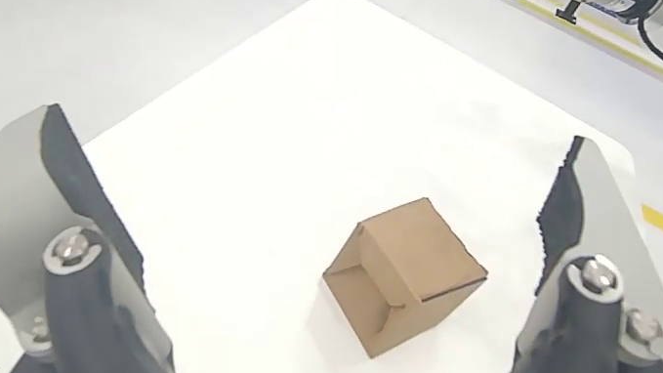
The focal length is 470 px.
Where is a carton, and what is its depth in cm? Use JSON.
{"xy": [405, 274], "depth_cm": 33.5}
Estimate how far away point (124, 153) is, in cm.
43.2
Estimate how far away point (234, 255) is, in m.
0.392
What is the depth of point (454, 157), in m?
0.599
